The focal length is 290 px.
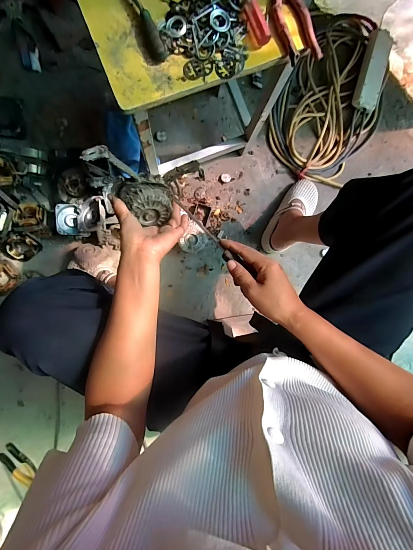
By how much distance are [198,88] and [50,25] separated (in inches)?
26.60

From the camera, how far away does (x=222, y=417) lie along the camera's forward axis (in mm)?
289

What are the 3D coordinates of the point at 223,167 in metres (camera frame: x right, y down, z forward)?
(0.052, -0.329, 0.895)

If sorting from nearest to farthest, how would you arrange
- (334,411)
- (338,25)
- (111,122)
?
(334,411) → (111,122) → (338,25)

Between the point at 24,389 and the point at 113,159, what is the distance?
0.764 metres

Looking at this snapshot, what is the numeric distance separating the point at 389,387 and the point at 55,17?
3.745 ft

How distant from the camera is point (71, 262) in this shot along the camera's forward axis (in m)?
0.822

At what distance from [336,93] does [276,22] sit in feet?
1.736

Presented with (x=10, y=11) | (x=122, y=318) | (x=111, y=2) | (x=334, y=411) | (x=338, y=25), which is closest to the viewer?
(x=334, y=411)

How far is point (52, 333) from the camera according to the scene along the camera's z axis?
393 millimetres

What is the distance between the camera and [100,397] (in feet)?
1.205

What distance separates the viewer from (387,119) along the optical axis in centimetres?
92.0

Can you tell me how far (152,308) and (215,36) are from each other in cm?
42.6

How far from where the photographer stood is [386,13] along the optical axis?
3.122 ft

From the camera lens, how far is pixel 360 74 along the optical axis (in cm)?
87.4

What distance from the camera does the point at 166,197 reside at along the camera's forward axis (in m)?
0.478

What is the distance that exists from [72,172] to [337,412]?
0.870 m

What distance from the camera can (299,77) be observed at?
904 millimetres

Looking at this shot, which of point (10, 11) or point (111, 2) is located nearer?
point (111, 2)

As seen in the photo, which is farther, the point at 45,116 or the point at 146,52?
the point at 45,116

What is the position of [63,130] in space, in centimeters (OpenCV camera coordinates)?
(-41.7, -42.4, 85.3)

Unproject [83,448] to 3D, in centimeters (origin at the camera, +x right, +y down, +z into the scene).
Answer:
(-12.0, 16.9, 28.4)

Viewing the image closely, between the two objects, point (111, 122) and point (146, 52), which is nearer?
point (146, 52)
